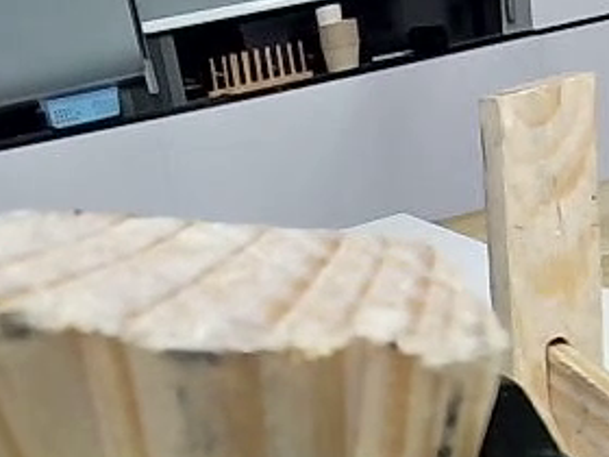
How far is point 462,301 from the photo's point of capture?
0.221 feet

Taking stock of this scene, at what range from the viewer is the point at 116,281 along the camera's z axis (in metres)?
0.060

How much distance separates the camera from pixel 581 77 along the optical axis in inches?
7.48

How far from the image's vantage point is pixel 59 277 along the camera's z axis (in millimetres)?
59

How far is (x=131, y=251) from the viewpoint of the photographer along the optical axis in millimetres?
67

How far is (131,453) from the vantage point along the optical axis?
0.054 m

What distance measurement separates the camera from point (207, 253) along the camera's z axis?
0.069 metres

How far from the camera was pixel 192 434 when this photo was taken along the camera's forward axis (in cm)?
5.4

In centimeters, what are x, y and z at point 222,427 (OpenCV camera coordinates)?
(-0.7, 1.7, 5.4)

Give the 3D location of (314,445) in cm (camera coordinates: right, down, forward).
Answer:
(0.1, 1.9, 5.6)

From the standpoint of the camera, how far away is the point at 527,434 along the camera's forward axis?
0.068 meters
